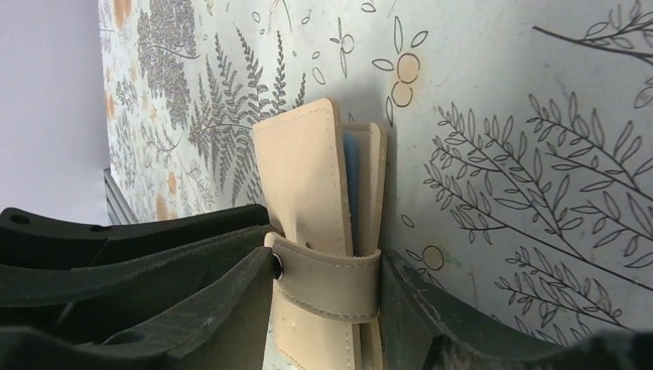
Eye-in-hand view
- Tell me how far into the scene the spot at <243, 94> sits, measured from the camera.
- Around 23.1cm.
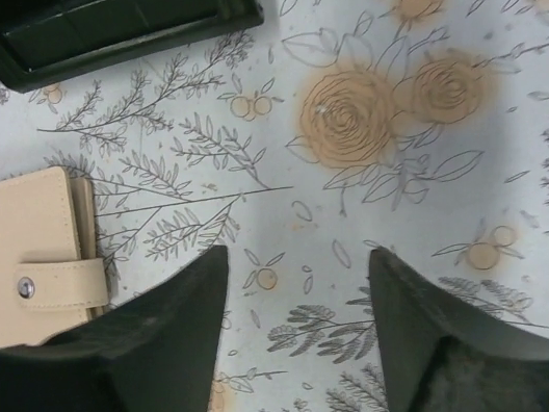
- Tell me how far into the scene the spot at <74, 100> sits, measured from the camera.
- Around 23.0cm.
